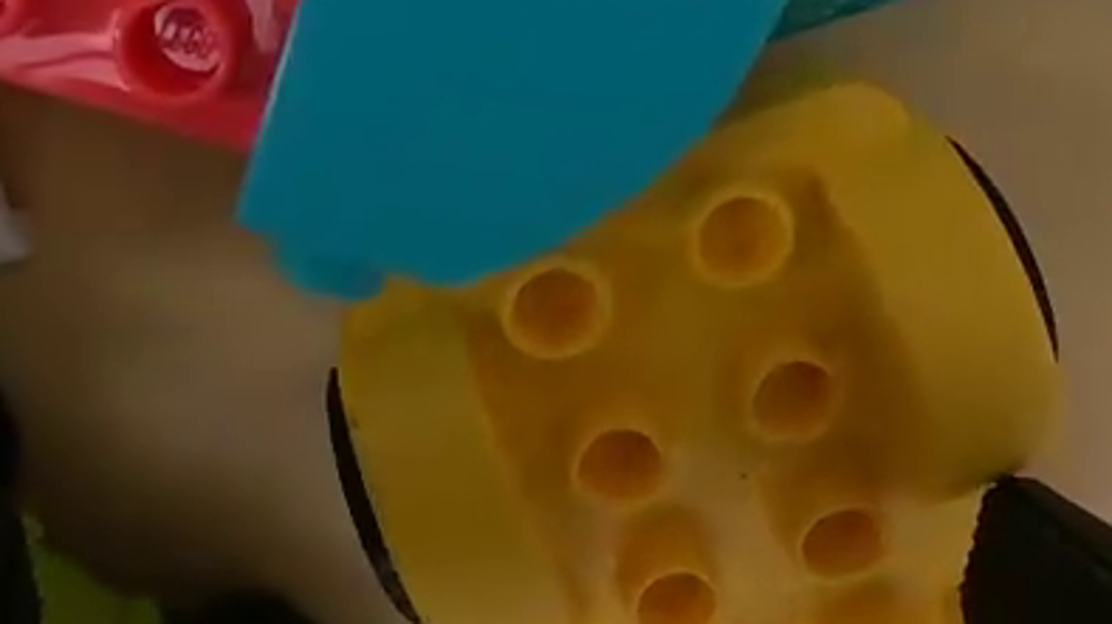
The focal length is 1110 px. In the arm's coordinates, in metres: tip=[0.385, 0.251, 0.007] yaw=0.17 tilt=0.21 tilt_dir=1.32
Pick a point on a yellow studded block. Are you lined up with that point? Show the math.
Yellow studded block: at (681, 458)
Where the gripper would land: (499, 538)
Offset right in the image ~ 0.018 m
Offset up in the image ~ 0.004 m
Image right, in the arm's axes = (cos(yaw), sin(yaw)) = (cos(0.17), sin(0.17)) = (0.986, 0.169)
Image up, in the arm's axes = (-sin(yaw), cos(yaw)) = (-0.169, 0.986)
Move = offset right * image right + offset up * image up = 0.018 * (0.986, 0.169) + 0.004 * (-0.169, 0.986) = (0.017, 0.007) m
Target = tip + move = (0.385, 0.251) + (0.017, 0.007) = (0.402, 0.258) m
Distance to move = sqrt(0.017**2 + 0.007**2) = 0.018 m
Lined up (within 0.02 m)? 0.018 < 0.02, so yes
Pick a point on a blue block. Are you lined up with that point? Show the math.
Blue block: at (506, 57)
Where the gripper would land: (499, 538)
Offset right in the image ~ 0.001 m
Offset up in the image ~ 0.043 m
Image right, in the arm's axes = (cos(yaw), sin(yaw)) = (cos(0.17), sin(0.17)) = (0.986, 0.169)
Image up, in the arm's axes = (-sin(yaw), cos(yaw)) = (-0.169, 0.986)
Move = offset right * image right + offset up * image up = 0.001 * (0.986, 0.169) + 0.043 * (-0.169, 0.986) = (-0.006, 0.043) m
Target = tip + move = (0.385, 0.251) + (-0.006, 0.043) = (0.379, 0.294) m
Distance to move = sqrt((-0.006)**2 + 0.043**2) = 0.043 m
Lined up (within 0.02 m)? 0.043 >= 0.02, so no
